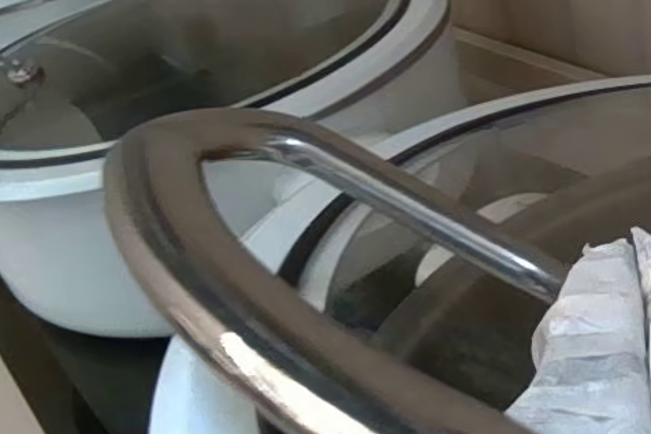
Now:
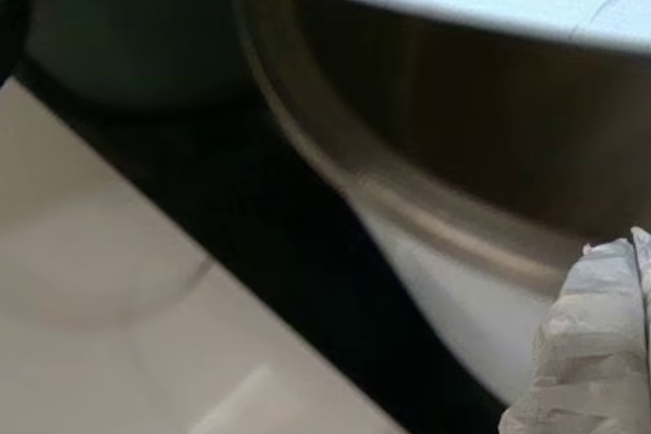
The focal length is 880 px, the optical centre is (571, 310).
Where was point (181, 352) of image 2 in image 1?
out of view
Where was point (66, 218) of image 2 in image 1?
out of view
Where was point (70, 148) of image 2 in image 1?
out of view
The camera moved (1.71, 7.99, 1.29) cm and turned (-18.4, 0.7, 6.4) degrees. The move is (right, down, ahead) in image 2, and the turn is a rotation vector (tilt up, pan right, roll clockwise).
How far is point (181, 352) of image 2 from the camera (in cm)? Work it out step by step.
Same point in image 1: out of view, so can't triangulate
Depth ≈ 31.0 cm
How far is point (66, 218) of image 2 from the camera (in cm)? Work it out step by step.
Same point in image 1: out of view, so can't triangulate
Depth ≈ 36.2 cm
